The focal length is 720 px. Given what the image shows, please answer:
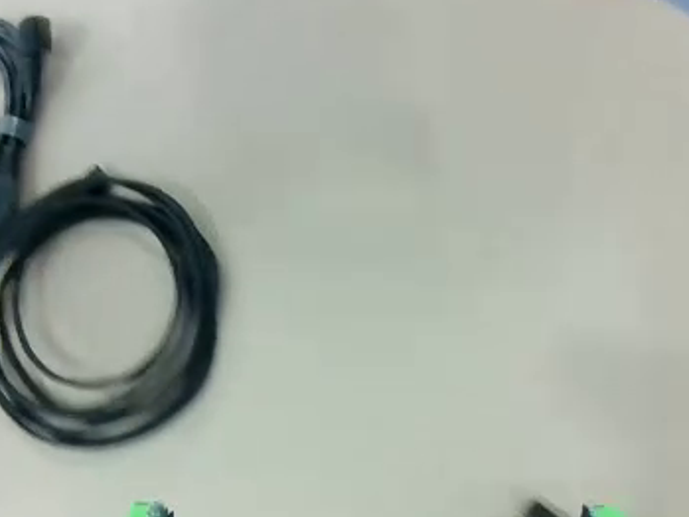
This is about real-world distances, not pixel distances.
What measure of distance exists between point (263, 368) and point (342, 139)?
13.3cm

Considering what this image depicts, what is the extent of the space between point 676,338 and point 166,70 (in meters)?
0.333

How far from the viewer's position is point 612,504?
0.329m

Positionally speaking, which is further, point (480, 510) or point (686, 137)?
point (686, 137)

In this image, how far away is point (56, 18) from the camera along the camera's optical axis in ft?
1.476

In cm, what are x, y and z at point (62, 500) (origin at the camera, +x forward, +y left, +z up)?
(37.7, 16.7, -13.8)

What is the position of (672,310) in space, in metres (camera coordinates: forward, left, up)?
(0.345, -0.171, -0.024)

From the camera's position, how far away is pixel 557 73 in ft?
1.252

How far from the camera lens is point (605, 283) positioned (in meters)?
0.354

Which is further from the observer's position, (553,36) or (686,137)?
(553,36)

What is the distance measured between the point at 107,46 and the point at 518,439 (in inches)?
13.66

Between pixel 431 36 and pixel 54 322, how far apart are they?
0.911ft

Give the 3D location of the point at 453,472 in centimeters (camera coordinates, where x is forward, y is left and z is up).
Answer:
(34.6, -5.5, -10.8)

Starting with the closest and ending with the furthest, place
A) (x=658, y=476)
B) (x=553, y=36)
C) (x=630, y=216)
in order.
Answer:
(x=658, y=476) < (x=630, y=216) < (x=553, y=36)

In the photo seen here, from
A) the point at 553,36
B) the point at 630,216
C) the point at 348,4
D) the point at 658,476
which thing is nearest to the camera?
the point at 658,476

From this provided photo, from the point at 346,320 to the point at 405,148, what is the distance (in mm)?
99

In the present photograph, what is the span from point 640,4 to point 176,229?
0.300 meters

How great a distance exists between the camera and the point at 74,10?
448mm

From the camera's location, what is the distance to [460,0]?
1.315 ft

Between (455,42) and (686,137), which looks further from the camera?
(455,42)

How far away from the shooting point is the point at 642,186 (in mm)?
361

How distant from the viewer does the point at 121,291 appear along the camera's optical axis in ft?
1.303

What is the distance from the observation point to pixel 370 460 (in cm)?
35.4
